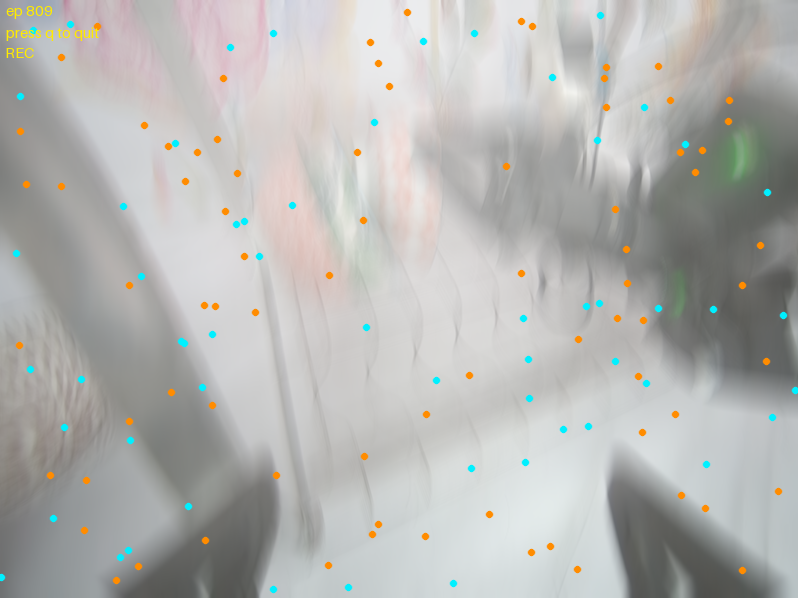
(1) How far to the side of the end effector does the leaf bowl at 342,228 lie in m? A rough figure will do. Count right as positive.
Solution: -0.07
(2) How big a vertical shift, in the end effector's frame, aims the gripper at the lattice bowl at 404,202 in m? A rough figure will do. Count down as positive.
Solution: -0.03
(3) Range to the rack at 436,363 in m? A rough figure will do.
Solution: 0.31
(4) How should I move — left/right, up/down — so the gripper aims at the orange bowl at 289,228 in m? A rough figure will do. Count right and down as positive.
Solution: -0.10, -0.02
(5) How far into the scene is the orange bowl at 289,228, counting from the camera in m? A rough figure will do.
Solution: 0.22
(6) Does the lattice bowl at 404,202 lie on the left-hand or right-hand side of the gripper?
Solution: left
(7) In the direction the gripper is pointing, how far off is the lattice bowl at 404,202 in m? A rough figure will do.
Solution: 0.19
